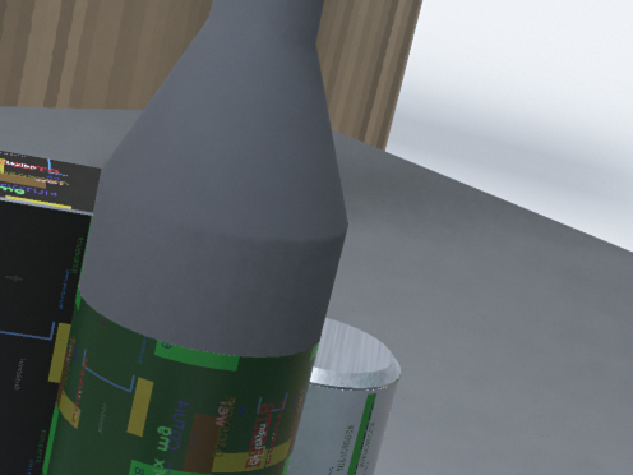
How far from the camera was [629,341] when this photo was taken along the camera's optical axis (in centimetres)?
107.0

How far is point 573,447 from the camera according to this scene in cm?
83.4

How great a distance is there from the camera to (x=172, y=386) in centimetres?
41.6

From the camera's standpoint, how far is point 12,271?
51.0 centimetres

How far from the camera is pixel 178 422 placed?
418mm

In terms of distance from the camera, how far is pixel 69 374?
0.437 metres

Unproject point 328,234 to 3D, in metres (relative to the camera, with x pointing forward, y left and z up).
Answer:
(0.422, -0.004, 0.001)

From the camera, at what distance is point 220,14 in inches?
16.38

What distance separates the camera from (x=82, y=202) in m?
0.519

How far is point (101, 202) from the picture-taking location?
1.394 ft
